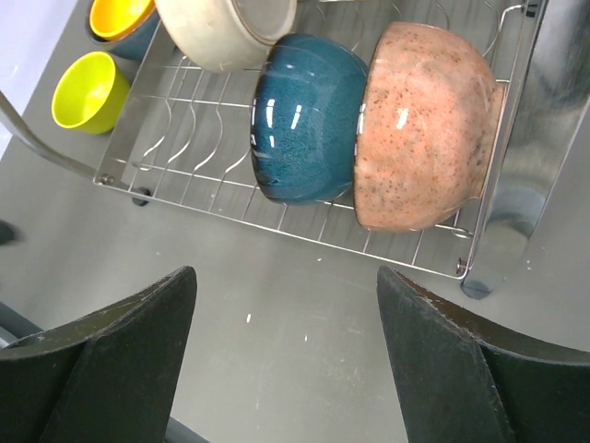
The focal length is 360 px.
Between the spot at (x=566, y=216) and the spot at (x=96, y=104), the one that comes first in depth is the spot at (x=566, y=216).
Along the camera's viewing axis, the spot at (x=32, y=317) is 468 millimeters out.
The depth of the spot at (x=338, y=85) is 214 millimeters.
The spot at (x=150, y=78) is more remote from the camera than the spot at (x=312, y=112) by 200 millimeters.
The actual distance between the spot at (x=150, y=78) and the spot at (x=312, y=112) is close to 286 millimeters.
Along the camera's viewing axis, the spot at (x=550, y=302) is 263 millimeters out.
